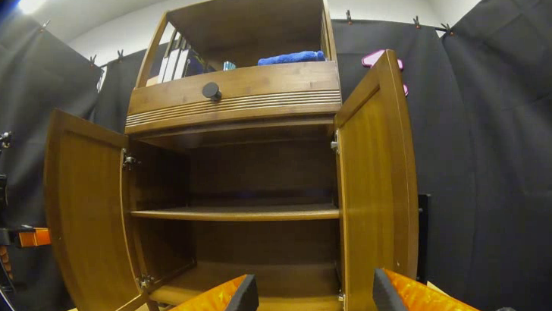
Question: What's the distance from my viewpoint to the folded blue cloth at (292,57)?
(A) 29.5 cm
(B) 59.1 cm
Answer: (B)

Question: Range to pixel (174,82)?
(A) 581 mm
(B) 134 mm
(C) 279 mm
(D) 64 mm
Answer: (A)

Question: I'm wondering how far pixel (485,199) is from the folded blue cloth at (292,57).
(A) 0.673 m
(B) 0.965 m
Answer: (B)

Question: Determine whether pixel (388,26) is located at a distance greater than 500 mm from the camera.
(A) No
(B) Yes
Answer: (B)

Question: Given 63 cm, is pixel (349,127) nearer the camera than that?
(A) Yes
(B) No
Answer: (A)

